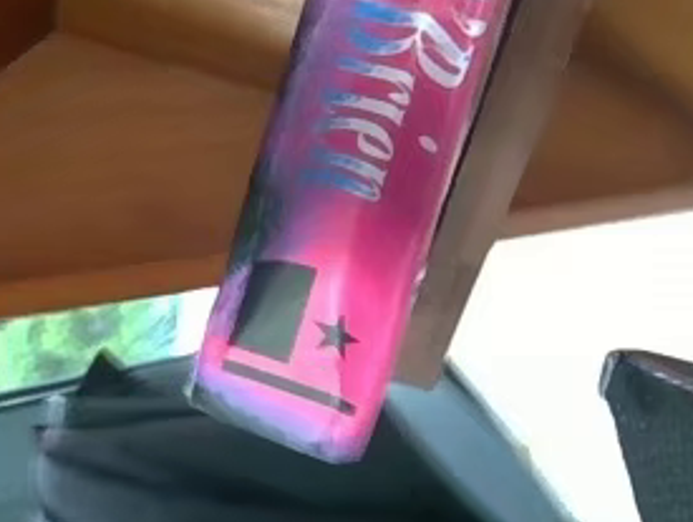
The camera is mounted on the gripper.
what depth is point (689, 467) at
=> 3.7 inches.
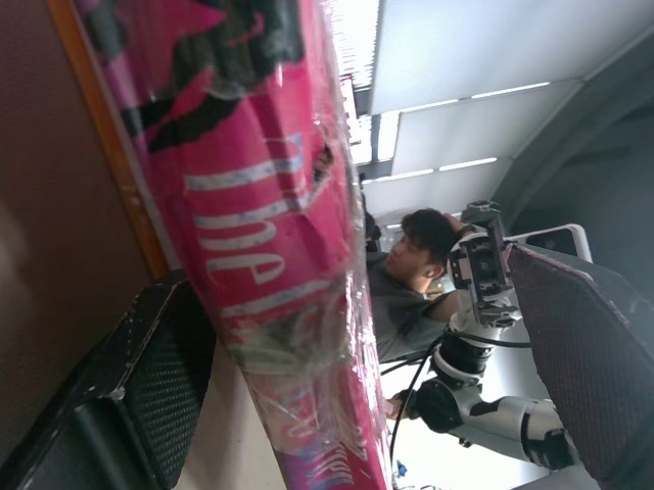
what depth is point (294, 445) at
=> 3.3 inches.
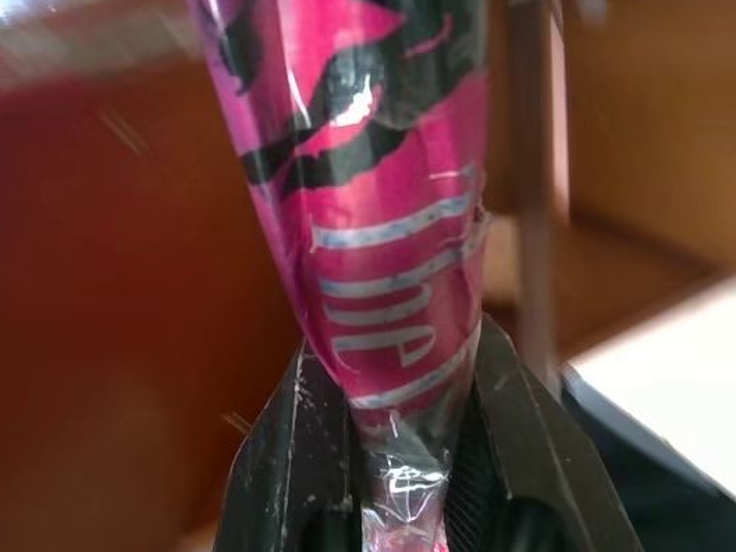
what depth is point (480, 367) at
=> 2.7 inches.
